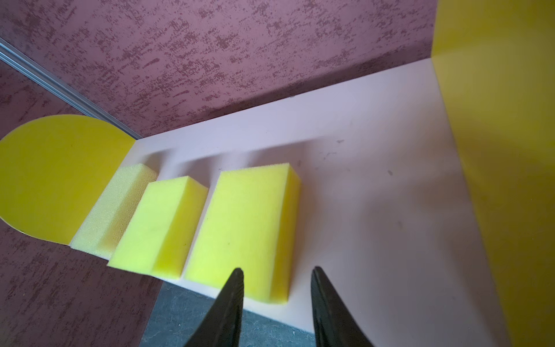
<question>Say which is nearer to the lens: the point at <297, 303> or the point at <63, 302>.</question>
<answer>the point at <297, 303></answer>
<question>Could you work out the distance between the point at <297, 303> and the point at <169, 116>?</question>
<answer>roughly 64.2 cm</answer>
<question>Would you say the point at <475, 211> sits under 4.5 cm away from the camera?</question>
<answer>no</answer>
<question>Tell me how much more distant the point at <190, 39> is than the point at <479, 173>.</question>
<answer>roughly 29.4 cm</answer>
